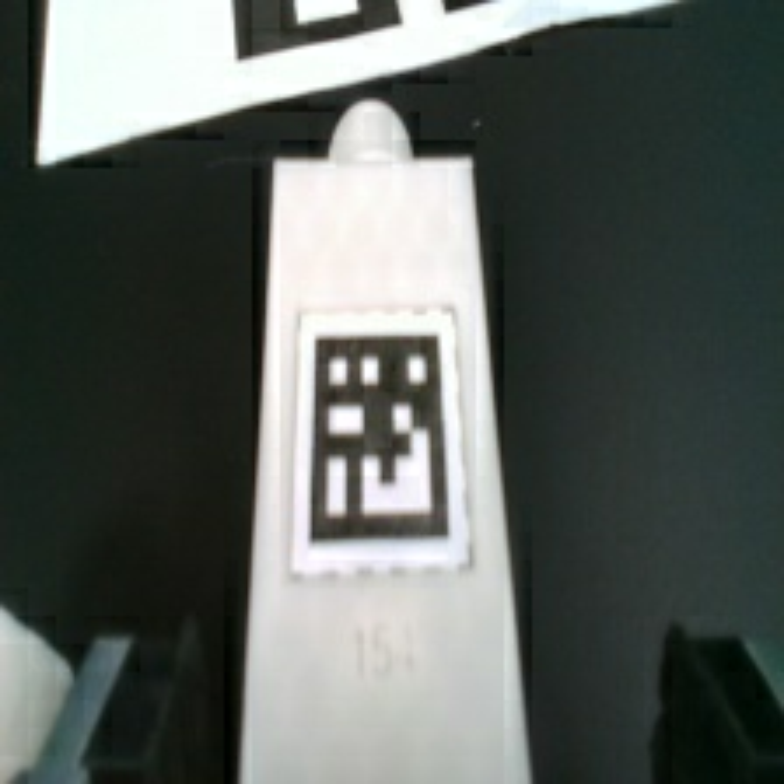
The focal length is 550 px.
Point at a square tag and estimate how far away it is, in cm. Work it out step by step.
Location: (379, 481)
Edge pixels: (295, 442), (460, 442)
Apparent size = 460 - 295 = 165 px
Physical size ≈ 2.4 cm
Distance from the camera = focal length * physical size / apparent size = 550 * 2.4 / 165 = 8.0 cm
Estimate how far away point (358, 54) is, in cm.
15.9
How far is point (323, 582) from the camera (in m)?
0.073
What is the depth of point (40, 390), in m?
0.122
